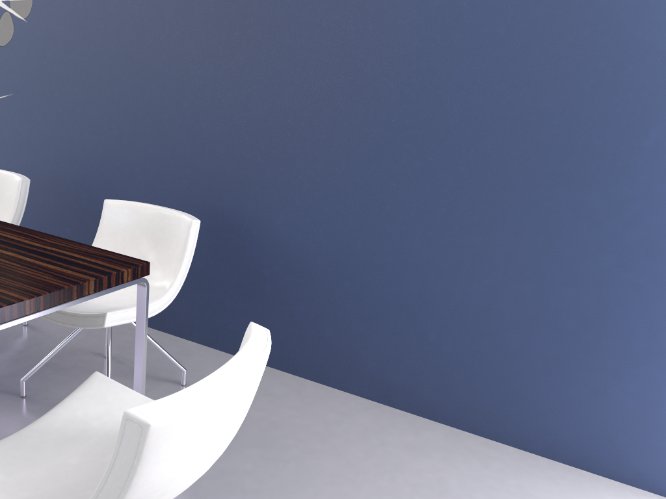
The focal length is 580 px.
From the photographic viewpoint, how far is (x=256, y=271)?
2.89 meters

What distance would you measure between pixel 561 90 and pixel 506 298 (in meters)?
0.85

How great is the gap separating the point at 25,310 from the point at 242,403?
0.67m

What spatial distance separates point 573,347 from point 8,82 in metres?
3.32

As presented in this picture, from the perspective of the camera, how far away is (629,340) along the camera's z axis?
2254 mm

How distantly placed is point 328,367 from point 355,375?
0.15m

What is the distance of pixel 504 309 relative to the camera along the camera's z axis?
2427 millimetres

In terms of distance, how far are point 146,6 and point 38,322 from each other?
5.80 feet

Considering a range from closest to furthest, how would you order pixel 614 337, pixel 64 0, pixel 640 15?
pixel 640 15
pixel 614 337
pixel 64 0

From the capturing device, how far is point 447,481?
7.33 feet

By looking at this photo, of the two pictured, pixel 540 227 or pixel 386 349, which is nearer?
pixel 540 227

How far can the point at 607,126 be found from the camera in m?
2.14

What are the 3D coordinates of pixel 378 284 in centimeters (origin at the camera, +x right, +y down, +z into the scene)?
(21, 16, 264)

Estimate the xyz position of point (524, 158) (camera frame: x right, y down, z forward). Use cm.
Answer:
(76, -36, 228)

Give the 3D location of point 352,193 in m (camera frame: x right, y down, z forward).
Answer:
(0.09, -0.25, 2.61)

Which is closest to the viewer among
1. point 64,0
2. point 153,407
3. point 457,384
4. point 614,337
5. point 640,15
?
point 153,407

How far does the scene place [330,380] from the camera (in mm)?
2842

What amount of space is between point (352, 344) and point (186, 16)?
5.81ft

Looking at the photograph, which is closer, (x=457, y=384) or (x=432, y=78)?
(x=432, y=78)

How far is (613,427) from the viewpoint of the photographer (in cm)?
234

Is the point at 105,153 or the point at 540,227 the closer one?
the point at 540,227

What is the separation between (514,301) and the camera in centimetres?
240

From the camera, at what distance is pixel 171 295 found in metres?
2.43
